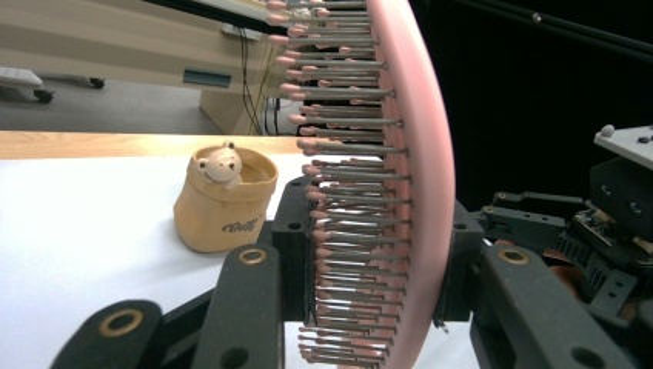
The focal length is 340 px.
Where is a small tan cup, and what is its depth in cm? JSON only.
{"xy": [219, 212], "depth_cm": 28.1}
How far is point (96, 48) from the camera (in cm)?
118.8
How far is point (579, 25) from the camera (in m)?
0.93
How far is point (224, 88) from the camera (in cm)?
156.6
